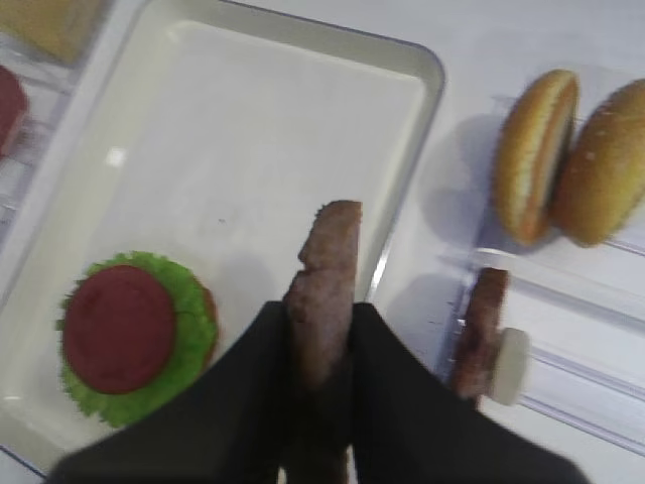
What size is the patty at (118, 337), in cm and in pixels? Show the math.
Real size ≈ 8.3 cm
Opposite edges: (118, 265), (118, 393)
Size in the image = 393 − 265 = 128 px
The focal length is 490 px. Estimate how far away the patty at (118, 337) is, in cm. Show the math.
Distance from the camera = focal length × real size ÷ size in the image = 490 × 8.3 ÷ 128 = 31.8 cm
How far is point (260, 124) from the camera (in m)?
0.376
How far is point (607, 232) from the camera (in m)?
0.236
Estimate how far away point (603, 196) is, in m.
0.231
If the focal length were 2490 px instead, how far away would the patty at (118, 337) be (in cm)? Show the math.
Distance from the camera = focal length × real size ÷ size in the image = 2490 × 8.3 ÷ 128 = 161.5 cm
